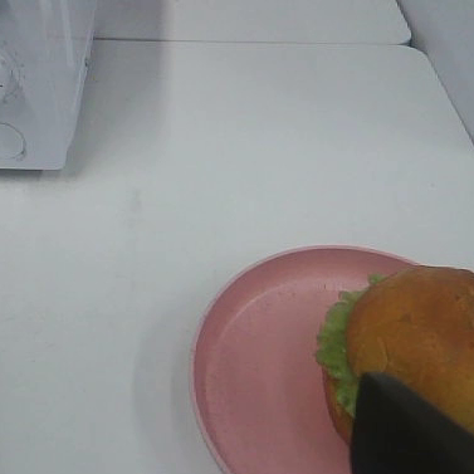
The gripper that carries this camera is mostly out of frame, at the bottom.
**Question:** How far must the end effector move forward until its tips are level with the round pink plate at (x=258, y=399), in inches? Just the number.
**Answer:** 9.1

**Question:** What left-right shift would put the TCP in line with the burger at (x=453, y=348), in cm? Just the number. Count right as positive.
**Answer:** +13.2

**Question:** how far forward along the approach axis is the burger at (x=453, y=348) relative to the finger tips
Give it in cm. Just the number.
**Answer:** 17.0

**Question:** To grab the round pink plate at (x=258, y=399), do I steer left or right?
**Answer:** right

